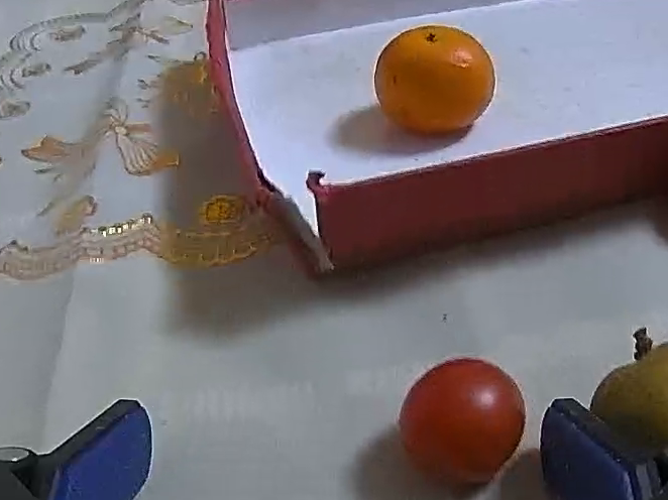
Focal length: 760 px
In this photo, the way the red tomato at x=461, y=420 must go, left or right, to reach the tan pear-like fruit at x=658, y=395 is right.
the red box at x=557, y=192 is the destination; in depth from the camera, the red tomato at x=461, y=420 goes farther
The position of the tan pear-like fruit at x=658, y=395, relative to the red box at x=557, y=192 in the camera's left/right, up/down and forward/back directions, is 0.2cm right, 4.5cm down and 7.2cm back.
